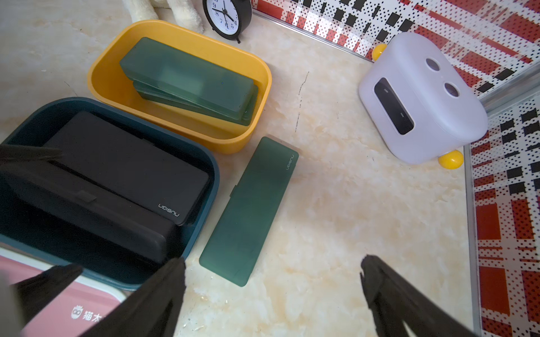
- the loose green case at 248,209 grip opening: 3 inches.
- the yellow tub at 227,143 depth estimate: 10 inches.
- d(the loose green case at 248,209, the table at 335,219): 6 inches.
